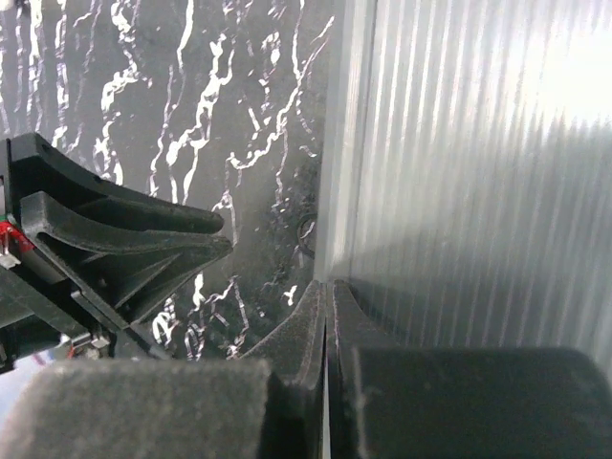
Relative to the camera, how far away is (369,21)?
13.1cm

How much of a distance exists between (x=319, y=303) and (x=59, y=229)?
13.3 centimetres

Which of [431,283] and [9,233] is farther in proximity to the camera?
[9,233]

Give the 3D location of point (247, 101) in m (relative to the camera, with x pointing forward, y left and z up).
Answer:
(0.298, 0.041, 0.091)

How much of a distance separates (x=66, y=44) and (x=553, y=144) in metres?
0.48

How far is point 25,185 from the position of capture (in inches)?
8.06

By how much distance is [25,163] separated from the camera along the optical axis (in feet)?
0.67

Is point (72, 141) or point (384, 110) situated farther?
point (72, 141)

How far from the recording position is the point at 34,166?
8.15 inches

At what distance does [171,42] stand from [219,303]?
21.3 centimetres

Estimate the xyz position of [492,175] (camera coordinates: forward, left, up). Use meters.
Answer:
(0.116, -0.054, 0.016)

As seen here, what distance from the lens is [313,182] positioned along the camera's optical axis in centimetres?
27.3

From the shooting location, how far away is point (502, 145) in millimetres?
114

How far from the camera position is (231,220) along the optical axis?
1.068 ft

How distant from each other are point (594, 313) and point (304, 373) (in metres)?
0.09

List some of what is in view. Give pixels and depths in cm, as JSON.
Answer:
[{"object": "ribbed lid", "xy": [549, 191], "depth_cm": 10.9}]

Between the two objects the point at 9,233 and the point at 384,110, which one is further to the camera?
the point at 9,233

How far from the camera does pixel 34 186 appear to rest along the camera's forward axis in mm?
210
